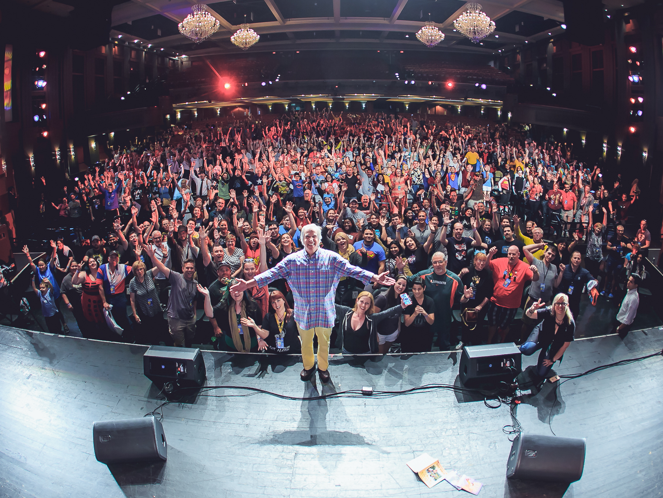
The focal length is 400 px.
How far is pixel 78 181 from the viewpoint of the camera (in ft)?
28.0

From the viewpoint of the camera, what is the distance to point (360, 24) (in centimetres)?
1334

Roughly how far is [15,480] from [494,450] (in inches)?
118

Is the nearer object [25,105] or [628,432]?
[628,432]

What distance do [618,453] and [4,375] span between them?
15.8ft

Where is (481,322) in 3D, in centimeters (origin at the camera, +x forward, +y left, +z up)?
(391, -149, -73)

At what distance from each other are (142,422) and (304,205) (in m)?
4.00

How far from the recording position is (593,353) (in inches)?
139

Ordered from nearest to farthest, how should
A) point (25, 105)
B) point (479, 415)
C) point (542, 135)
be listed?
1. point (479, 415)
2. point (25, 105)
3. point (542, 135)

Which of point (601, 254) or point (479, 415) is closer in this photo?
point (479, 415)

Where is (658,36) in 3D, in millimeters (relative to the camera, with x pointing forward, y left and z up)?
(7272, -6035, 3915)

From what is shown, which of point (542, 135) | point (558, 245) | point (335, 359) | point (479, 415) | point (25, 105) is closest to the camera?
point (479, 415)

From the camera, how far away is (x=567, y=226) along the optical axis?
22.0 feet

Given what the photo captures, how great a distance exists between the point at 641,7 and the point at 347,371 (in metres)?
9.18

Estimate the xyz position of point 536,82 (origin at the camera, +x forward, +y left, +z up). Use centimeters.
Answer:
(1545, -801, 648)

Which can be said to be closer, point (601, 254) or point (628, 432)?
point (628, 432)

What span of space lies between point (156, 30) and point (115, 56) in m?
1.68

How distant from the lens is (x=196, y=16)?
9.06 m

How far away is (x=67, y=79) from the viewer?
979 cm

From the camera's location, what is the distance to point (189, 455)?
8.49 feet

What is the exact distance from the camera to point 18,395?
10.7 ft

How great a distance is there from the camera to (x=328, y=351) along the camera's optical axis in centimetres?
320

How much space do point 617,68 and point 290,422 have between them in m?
10.9
